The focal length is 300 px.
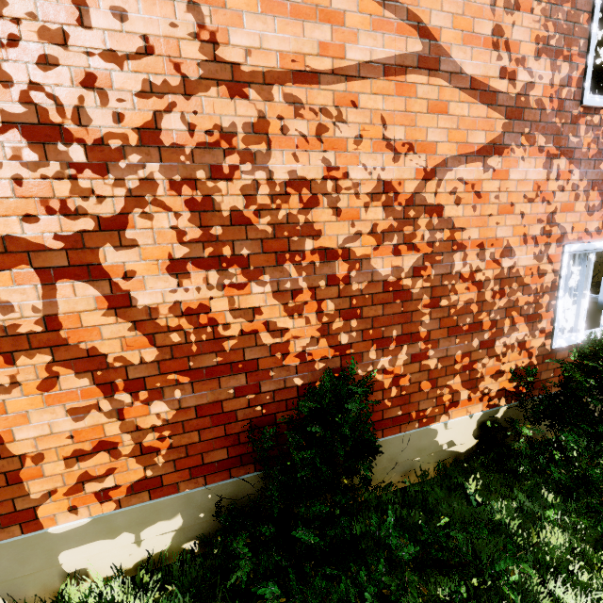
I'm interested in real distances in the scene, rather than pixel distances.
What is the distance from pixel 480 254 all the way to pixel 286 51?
9.37ft

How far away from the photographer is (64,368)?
2.45m

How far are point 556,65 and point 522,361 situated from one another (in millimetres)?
3482

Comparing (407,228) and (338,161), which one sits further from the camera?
(407,228)

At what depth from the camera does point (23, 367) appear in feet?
7.76

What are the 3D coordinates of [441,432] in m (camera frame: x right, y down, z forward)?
(1.78, 1.67, 3.83)

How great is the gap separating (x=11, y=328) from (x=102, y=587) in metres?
2.56

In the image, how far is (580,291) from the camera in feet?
14.3

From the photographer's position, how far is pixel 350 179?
2.87m

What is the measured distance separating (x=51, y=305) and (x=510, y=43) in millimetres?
4964

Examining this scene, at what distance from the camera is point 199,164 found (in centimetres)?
247

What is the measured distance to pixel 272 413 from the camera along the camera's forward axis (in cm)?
308

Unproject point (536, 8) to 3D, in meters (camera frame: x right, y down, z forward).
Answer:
(2.44, -3.04, 3.13)

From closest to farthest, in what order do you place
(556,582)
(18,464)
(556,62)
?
(18,464) → (556,582) → (556,62)

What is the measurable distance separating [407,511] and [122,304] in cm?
374

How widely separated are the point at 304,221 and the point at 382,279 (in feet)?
3.37

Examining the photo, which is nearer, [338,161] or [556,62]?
[338,161]

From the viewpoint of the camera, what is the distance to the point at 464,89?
305cm

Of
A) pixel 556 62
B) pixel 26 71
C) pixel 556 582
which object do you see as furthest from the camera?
pixel 556 62

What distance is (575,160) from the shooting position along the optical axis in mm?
3664

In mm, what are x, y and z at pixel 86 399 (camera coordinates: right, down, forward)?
(-1813, 821, 2539)

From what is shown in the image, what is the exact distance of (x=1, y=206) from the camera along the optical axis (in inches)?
84.5
